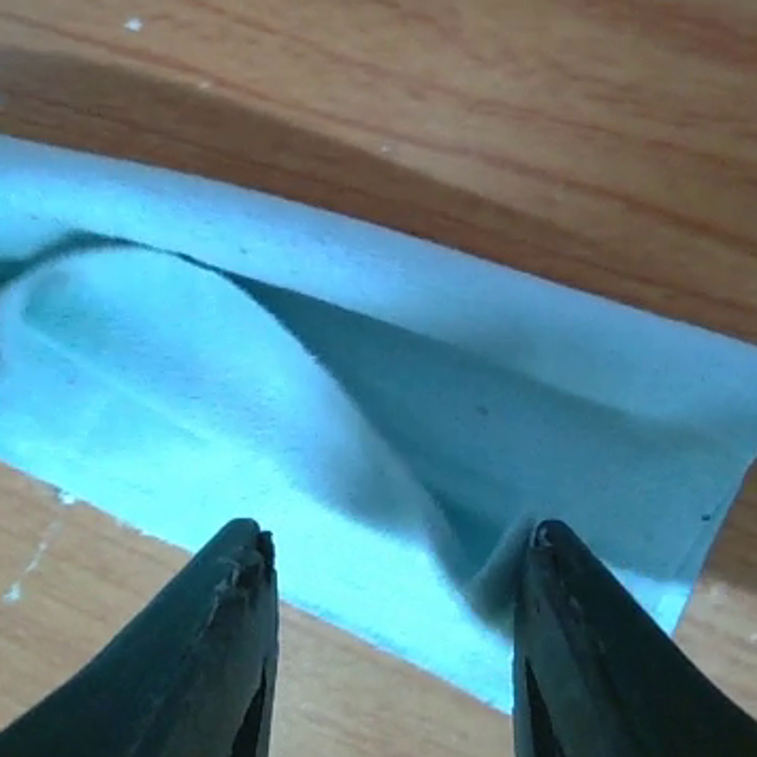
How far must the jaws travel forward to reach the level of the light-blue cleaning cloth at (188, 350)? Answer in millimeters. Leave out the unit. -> 22
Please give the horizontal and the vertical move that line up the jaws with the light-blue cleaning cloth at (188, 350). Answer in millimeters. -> 28 to the left, then 12 up
